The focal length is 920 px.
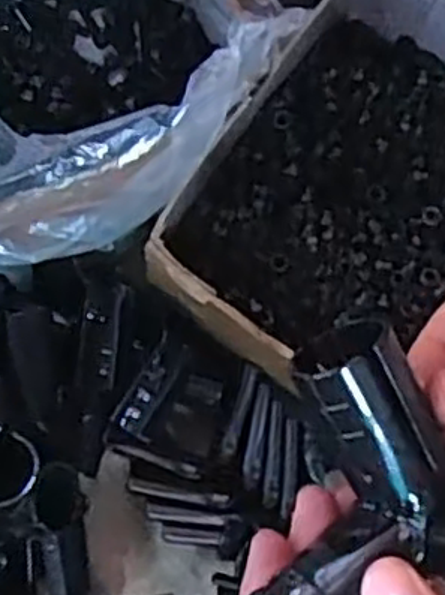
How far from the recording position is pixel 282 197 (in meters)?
0.483

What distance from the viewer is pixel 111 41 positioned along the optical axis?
543 mm

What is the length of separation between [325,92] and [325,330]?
0.132 metres

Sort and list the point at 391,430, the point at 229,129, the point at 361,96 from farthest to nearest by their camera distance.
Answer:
1. the point at 361,96
2. the point at 229,129
3. the point at 391,430

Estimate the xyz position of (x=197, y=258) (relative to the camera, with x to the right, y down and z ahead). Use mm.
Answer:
(-13, -20, 471)

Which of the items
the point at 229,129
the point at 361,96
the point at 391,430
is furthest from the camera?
the point at 361,96

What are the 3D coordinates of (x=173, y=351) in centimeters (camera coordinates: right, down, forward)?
(-2.5, 2.7, 47.3)

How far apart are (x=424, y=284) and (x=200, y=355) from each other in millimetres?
121

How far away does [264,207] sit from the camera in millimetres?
480

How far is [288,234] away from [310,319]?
46 mm

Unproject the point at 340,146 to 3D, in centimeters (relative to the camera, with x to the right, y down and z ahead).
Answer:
(6.4, -8.2, 49.8)

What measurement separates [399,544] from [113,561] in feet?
0.744

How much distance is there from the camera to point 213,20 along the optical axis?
0.507 meters

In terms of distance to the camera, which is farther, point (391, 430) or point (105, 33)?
point (105, 33)

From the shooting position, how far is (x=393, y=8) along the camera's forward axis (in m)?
0.496

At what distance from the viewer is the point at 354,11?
517 mm

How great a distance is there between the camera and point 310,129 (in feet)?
1.614

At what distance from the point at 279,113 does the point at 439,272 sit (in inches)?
4.62

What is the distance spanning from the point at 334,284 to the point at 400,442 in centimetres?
19.7

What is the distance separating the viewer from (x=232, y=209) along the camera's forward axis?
1.562 ft

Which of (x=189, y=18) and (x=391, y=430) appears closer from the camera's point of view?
(x=391, y=430)

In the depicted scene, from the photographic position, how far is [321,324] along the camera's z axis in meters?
0.467
